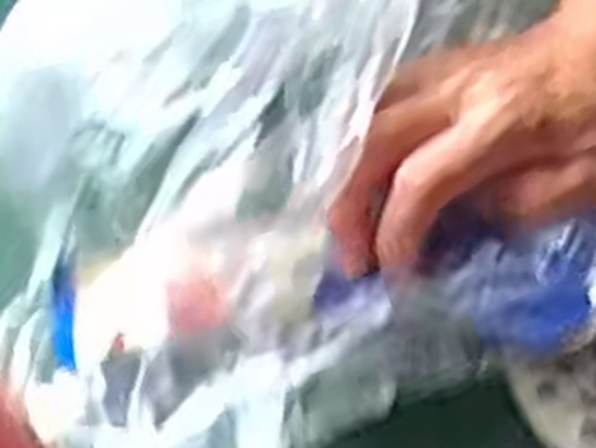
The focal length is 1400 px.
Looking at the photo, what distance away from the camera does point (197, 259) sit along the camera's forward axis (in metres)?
0.480

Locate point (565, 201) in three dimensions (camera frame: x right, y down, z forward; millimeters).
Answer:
(88, -8, 469)

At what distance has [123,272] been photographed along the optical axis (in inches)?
19.11

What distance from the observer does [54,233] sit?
483 millimetres

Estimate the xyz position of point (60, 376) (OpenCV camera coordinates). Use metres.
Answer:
(-0.079, 0.050, 0.463)

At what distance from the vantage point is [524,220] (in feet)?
1.525

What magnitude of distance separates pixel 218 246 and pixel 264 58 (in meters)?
0.066

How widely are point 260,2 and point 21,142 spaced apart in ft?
0.385

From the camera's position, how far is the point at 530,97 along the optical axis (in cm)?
46.8

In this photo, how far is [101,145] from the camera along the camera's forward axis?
0.498 meters

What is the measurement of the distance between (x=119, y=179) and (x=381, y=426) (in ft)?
0.411

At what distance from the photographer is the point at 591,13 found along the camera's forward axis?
0.489m

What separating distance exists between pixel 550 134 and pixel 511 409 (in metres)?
0.091

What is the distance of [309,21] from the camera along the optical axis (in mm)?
471

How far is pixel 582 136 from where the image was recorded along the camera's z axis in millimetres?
472

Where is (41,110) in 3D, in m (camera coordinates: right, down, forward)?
(-0.087, -0.038, 0.469)

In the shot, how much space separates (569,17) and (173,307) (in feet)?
0.561
